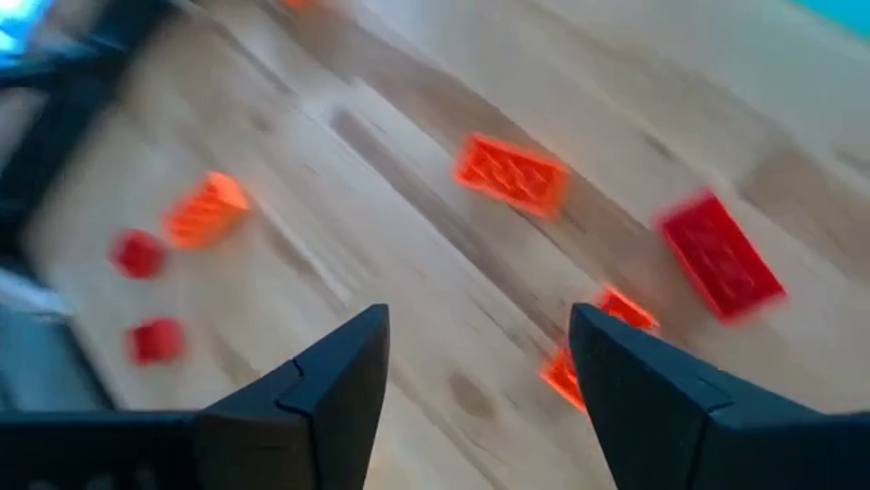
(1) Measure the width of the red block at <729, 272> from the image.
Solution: 3.4 centimeters
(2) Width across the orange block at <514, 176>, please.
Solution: 3.3 centimeters
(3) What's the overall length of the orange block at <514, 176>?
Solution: 6.8 centimeters
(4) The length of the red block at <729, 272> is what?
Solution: 6.1 centimeters
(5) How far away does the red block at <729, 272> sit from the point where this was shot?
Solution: 22.6 centimeters
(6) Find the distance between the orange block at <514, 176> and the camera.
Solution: 27.2 centimeters
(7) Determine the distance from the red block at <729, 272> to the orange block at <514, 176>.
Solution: 12.7 centimeters
